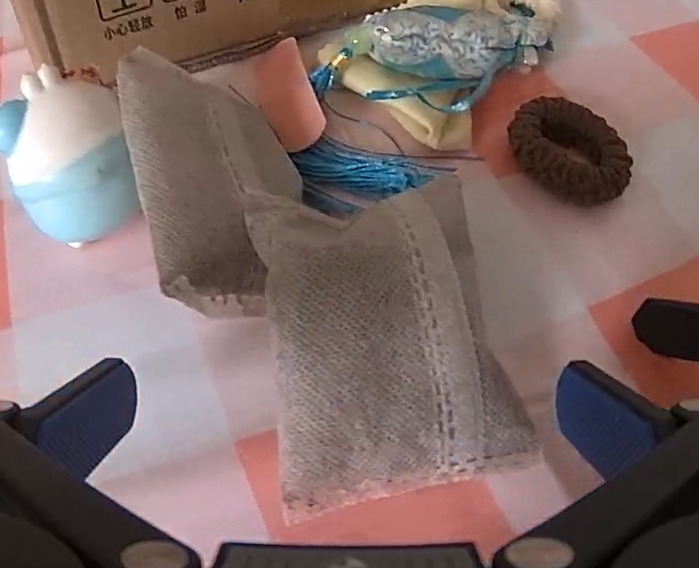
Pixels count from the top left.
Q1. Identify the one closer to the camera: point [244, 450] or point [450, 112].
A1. point [244, 450]

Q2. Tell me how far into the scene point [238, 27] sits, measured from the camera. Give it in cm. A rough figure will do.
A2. 24

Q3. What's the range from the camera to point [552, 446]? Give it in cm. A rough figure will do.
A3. 16

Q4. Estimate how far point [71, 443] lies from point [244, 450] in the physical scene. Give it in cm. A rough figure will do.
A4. 6

